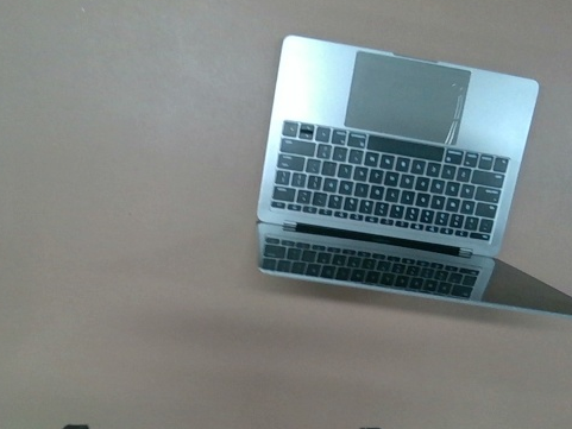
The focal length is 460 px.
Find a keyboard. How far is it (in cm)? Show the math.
Position in the image: (339, 174)
Edge pixels: (277, 164), (499, 200)
Apparent size = √((499 − 277)² + (200 − 164)²) = 225 px
Actual size ≈ 27.1 cm
Distance from the camera = focal length × actual size / apparent size = 460 × 27.1 / 225 = 55.4 cm
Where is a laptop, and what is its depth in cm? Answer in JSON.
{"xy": [395, 156], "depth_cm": 53.8}
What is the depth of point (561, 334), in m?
0.591
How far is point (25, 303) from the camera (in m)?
0.562
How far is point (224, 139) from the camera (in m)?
0.535
